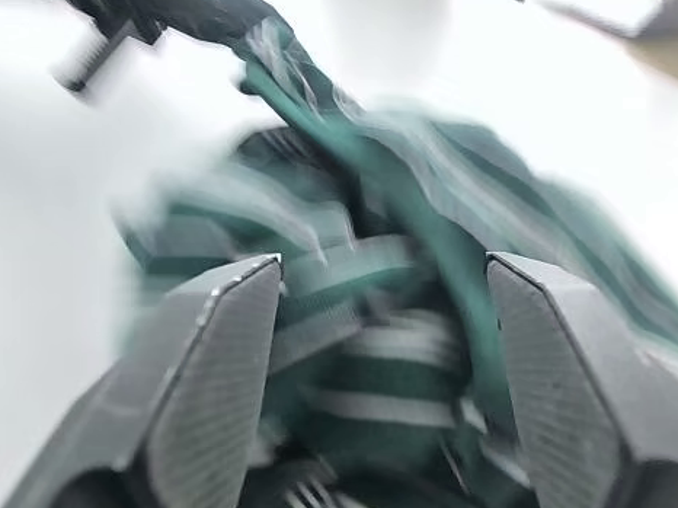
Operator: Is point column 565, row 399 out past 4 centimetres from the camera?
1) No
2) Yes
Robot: 2) Yes
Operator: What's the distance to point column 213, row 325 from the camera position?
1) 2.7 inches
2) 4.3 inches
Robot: 1) 2.7 inches
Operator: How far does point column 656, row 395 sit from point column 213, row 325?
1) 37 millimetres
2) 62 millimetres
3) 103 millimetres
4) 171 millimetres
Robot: 2) 62 millimetres
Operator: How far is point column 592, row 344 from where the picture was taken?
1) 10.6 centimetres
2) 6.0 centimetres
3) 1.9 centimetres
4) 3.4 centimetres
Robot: 2) 6.0 centimetres
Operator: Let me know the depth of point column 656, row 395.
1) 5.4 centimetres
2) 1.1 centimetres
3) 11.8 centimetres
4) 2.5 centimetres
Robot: 1) 5.4 centimetres
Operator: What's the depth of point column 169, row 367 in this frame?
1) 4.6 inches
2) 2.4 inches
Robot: 2) 2.4 inches
